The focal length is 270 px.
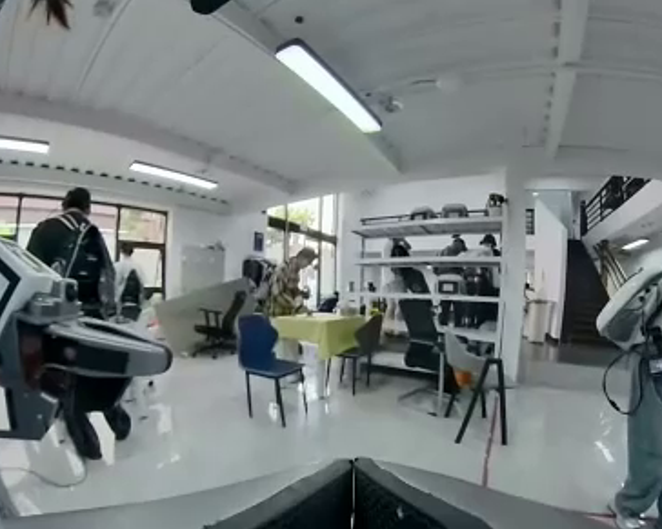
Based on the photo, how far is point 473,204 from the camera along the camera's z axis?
600.9cm

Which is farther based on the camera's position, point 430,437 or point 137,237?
point 137,237

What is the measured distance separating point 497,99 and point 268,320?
2.99m

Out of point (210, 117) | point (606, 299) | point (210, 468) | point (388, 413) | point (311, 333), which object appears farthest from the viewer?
point (606, 299)

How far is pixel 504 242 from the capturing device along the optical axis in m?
2.66

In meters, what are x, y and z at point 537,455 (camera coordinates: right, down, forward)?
(1.381, 1.198, 1.238)

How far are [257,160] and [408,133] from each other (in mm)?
2157

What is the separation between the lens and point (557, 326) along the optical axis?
3906mm

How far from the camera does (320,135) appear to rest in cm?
335.1

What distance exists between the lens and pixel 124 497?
36.36 inches

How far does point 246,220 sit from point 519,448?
618.8cm

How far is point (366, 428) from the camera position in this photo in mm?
1818

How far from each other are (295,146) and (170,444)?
3553 mm

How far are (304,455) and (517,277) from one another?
279.7 cm

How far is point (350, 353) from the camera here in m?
2.59

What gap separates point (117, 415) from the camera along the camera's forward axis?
1.51m

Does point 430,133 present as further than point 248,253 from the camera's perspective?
No

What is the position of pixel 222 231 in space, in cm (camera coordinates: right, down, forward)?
(-228.0, -74.1, 577.8)

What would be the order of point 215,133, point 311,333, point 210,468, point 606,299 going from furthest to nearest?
point 606,299 → point 215,133 → point 311,333 → point 210,468

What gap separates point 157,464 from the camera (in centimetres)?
126.0

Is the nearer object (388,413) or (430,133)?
(388,413)

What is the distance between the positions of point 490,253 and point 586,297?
4.13 meters

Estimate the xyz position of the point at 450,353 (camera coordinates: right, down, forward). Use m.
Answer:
(0.845, 0.607, 1.756)
